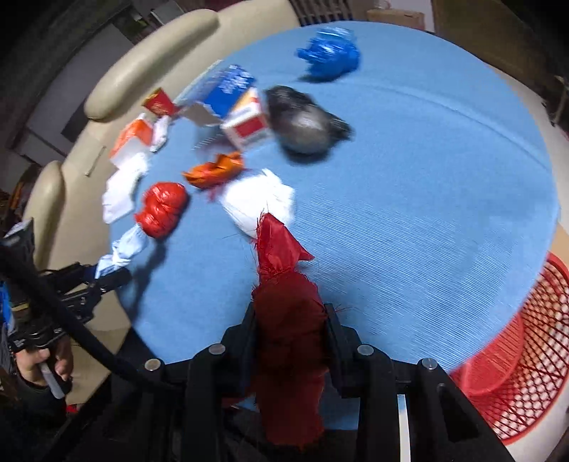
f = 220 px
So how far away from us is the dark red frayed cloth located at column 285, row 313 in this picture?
0.096 metres
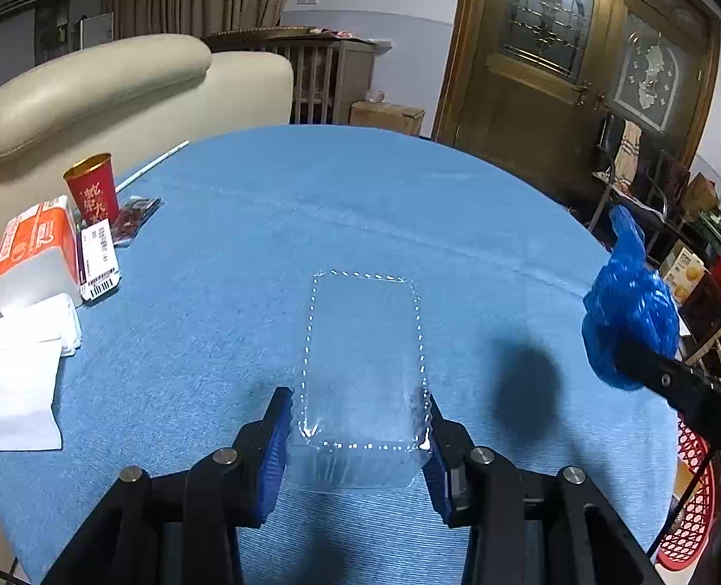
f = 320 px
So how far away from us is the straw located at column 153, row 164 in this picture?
0.430 metres
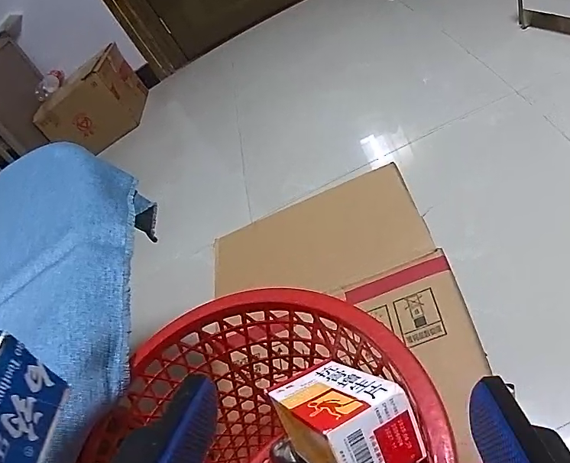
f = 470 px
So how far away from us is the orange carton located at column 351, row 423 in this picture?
0.204 metres
